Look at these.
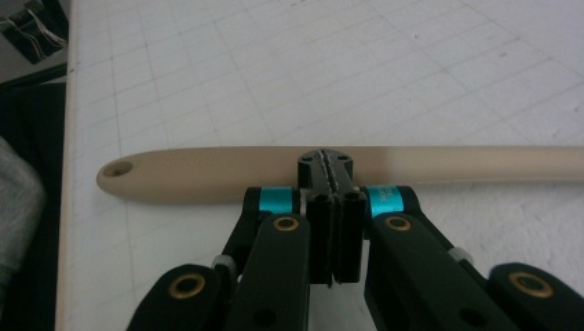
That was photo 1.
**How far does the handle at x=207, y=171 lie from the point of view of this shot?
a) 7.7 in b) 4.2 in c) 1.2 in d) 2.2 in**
b

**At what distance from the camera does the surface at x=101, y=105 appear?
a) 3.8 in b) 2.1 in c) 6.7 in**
c

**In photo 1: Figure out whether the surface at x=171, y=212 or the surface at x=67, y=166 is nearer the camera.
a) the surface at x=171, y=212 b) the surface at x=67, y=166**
a

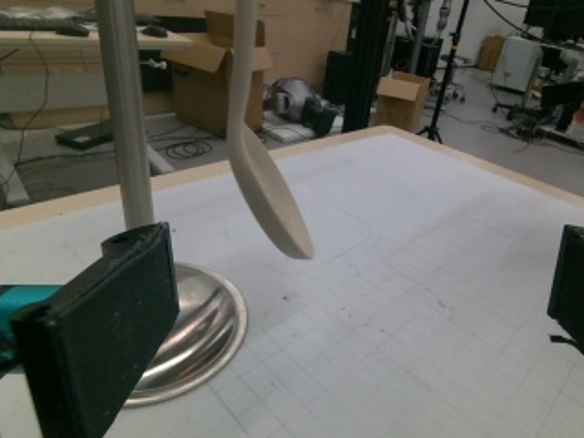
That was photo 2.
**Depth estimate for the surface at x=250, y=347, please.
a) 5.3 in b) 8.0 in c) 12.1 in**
c

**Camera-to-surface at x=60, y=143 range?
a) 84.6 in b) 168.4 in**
a

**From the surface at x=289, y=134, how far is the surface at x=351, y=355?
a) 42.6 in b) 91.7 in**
b

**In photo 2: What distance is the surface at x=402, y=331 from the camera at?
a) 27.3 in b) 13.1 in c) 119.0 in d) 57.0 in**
b

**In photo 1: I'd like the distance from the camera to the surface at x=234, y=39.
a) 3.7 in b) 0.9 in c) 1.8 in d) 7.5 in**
d

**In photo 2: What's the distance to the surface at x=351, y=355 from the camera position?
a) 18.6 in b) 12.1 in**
b

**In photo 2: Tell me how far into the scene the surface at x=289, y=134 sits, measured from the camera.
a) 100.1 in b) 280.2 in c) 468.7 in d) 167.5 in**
a

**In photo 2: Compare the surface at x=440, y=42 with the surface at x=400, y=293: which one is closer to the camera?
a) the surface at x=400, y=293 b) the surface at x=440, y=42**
a

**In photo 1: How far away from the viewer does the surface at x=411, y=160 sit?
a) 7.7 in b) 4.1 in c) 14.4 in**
b

